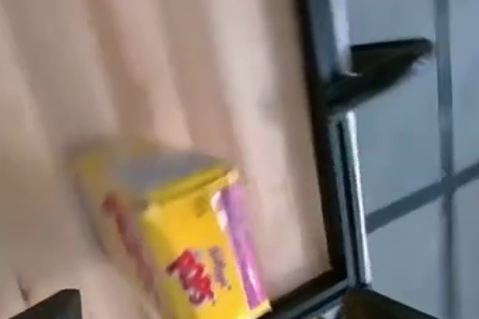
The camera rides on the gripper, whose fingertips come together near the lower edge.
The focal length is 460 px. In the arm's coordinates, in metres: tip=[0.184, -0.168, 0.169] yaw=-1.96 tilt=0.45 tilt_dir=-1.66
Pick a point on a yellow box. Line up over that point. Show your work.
Yellow box: at (173, 243)
Where the gripper would land: (63, 195)
Error right in the image ≈ 0.016 m
Error up in the image ≈ -0.001 m
Image right, in the arm's axes = (cos(yaw), sin(yaw)) = (cos(-1.96), sin(-1.96)) = (-0.379, -0.925)
Image up, in the arm's axes = (-sin(yaw), cos(yaw)) = (0.925, -0.379)
Move = error right × image right + error up × image up = 0.016 × (-0.379, -0.925) + (-0.001) × (0.925, -0.379) = (-0.007, -0.014) m
New position = tip + move = (0.184, -0.168) + (-0.007, -0.014) = (0.177, -0.182) m
Length of the move = √((-0.007)² + (-0.014)²) = 0.016 m
Lined up before the move (within 0.02 m)? 0.016 < 0.02, so yes
